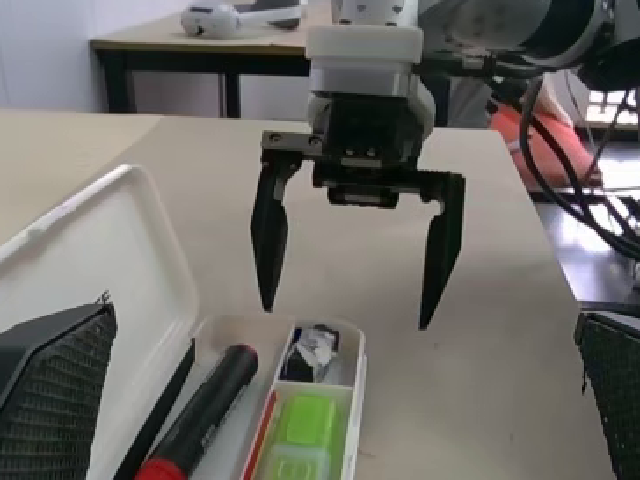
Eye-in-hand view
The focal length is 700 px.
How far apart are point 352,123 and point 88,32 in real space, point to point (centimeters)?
107.4 cm

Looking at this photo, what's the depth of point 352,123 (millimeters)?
339 mm

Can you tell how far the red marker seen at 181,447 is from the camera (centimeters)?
26.1 cm

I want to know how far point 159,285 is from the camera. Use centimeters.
33.3 cm

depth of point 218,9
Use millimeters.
1424 mm

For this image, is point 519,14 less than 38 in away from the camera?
yep

